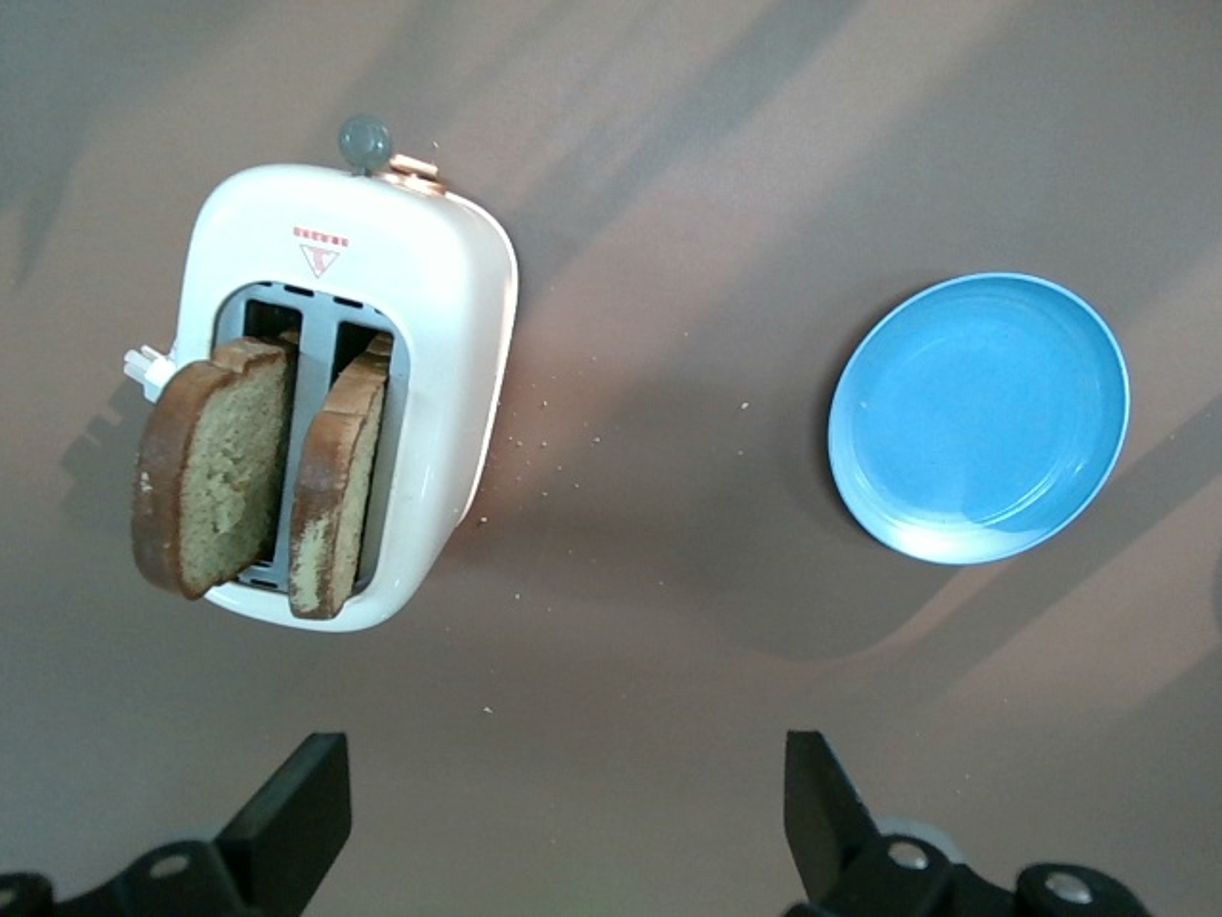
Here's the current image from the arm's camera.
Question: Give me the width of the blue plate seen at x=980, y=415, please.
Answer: Roughly 7.8 inches

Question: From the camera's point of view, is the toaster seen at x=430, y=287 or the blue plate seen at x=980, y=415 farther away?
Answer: The blue plate

